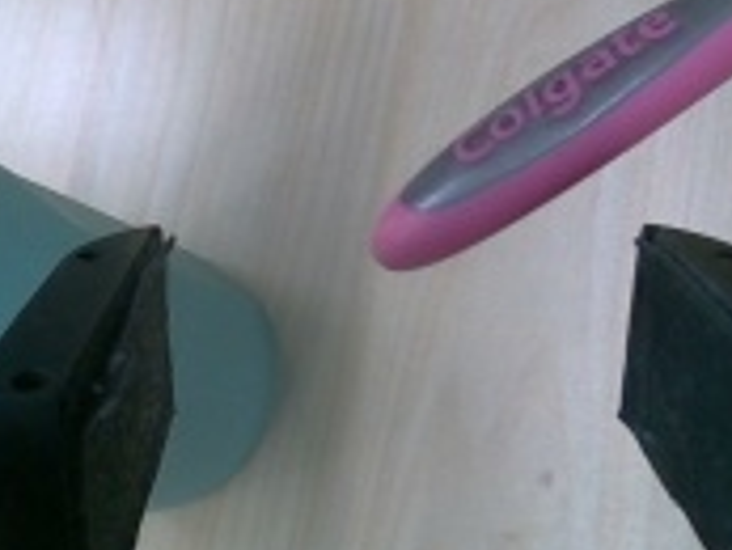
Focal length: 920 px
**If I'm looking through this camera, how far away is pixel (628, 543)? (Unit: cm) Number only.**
19.7

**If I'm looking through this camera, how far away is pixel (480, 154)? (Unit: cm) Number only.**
9.6

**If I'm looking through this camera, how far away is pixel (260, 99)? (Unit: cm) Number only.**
26.4

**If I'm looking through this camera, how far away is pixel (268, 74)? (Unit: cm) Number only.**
26.4

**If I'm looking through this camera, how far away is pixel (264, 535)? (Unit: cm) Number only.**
24.0

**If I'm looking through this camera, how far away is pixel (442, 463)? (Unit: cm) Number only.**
22.0

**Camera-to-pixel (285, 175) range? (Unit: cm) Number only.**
25.5

